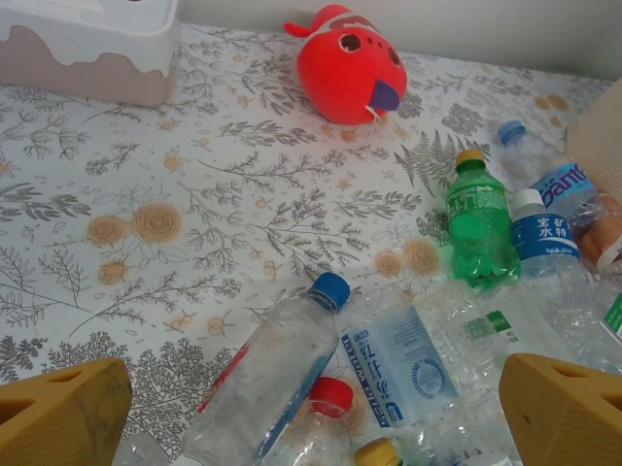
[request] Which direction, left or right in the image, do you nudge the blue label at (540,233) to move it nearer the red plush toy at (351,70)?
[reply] Left.
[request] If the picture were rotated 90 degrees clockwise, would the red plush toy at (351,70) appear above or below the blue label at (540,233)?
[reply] Above.
